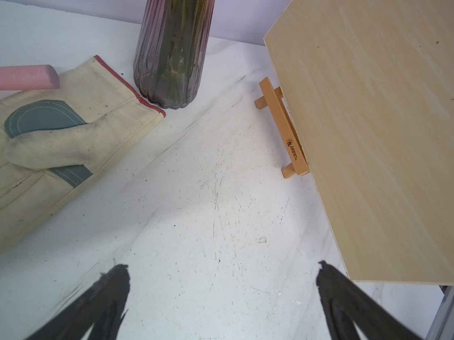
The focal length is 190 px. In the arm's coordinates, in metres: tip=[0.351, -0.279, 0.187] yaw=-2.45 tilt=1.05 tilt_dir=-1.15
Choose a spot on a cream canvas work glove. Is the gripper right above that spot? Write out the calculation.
Cream canvas work glove: at (32, 165)
Going straight down, the gripper lands at: (169, 280)
Offset right in the image ≈ -0.158 m
Offset up in the image ≈ 0.099 m
Image right, in the arm's axes = (cos(yaw), sin(yaw)) = (cos(-2.45), sin(-2.45)) = (-0.770, -0.638)
Image up, in the arm's axes = (-sin(yaw), cos(yaw)) = (0.638, -0.770)
Move = offset right × image right + offset up × image up = -0.158 × (-0.770, -0.638) + 0.099 × (0.638, -0.770) = (0.185, 0.025) m
Target = tip + move = (0.351, -0.279) + (0.185, 0.025) = (0.536, -0.254) m
Length of the move = √(0.185² + 0.025²) = 0.187 m
Lined up (within 0.02 m)? 0.187 ≥ 0.02, so no
